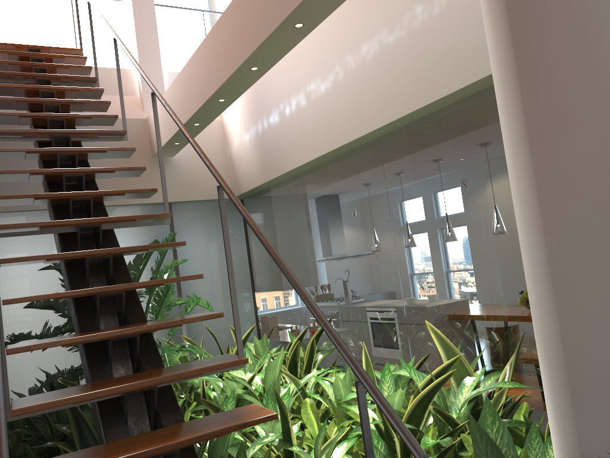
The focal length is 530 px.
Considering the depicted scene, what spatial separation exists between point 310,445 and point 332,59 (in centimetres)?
246

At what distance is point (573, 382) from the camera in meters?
1.35

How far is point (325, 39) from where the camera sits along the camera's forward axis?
3676 mm

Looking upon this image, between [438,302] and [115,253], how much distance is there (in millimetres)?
1839

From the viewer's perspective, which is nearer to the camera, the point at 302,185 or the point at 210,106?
the point at 210,106

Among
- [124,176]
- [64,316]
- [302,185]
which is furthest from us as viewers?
[302,185]

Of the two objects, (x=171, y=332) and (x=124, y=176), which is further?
(x=171, y=332)

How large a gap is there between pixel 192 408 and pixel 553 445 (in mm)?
2231

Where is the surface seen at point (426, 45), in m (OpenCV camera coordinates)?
(0.65, -0.98, 2.84)

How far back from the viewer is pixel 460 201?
292cm

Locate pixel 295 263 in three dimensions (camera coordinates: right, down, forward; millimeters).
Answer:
(-87, 301, 4649)

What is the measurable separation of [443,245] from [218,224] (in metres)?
2.89

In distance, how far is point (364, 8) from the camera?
3269mm

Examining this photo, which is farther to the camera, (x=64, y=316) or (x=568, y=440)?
(x=64, y=316)

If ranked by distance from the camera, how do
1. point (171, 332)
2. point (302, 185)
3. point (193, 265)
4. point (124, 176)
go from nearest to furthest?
point (124, 176) → point (171, 332) → point (302, 185) → point (193, 265)

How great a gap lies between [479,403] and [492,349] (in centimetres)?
56

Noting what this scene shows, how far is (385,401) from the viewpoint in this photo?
1261 millimetres

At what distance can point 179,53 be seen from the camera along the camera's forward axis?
22.3ft

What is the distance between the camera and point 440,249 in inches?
121

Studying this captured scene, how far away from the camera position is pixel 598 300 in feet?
4.28

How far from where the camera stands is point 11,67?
410 cm

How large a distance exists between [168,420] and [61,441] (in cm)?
163

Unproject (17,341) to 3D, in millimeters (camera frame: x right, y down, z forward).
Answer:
(-1719, 671, 3159)
